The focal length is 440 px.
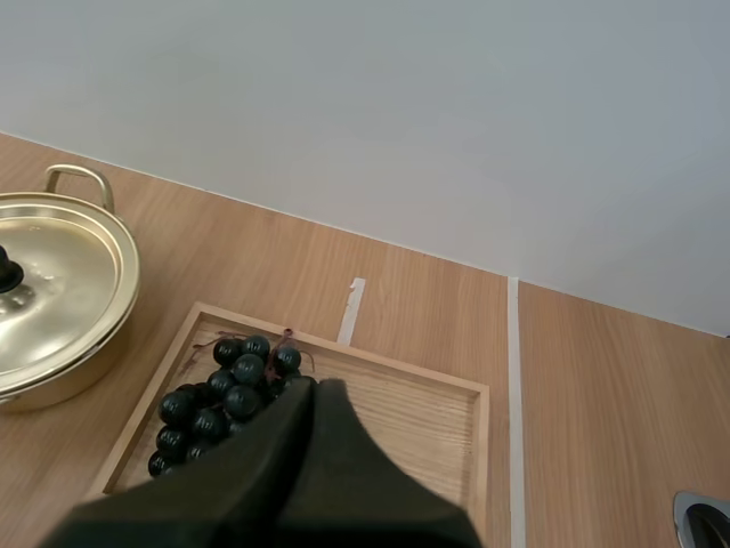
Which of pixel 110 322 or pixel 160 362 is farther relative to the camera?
pixel 160 362

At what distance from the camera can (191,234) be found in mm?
444

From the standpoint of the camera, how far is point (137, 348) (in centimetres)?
36.3

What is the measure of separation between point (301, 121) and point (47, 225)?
219mm

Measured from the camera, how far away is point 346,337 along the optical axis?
0.407m

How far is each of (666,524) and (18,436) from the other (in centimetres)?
50.2

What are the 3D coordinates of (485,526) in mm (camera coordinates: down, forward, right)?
(188, 332, 89)

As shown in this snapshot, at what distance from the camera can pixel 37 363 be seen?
0.881ft

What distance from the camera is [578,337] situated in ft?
1.509

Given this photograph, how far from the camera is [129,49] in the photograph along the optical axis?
36.9 cm

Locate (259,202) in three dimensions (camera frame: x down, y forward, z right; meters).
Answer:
(-0.082, 0.481, -0.118)

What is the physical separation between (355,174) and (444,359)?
7.67 inches

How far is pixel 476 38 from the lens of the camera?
1.019 ft

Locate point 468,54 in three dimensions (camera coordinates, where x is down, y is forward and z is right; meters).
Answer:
(-0.163, 0.320, 0.073)

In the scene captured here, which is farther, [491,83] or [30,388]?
[491,83]

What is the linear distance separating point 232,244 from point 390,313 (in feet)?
0.570

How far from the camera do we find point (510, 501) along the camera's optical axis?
0.346 meters

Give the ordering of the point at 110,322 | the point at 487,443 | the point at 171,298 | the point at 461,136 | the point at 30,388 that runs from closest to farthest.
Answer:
the point at 30,388 < the point at 110,322 < the point at 487,443 < the point at 461,136 < the point at 171,298

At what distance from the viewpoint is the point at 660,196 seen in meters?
0.379

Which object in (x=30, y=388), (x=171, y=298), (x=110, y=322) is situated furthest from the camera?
(x=171, y=298)

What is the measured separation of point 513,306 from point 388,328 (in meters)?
0.144

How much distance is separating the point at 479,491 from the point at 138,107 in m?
0.446

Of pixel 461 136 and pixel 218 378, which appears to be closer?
pixel 218 378
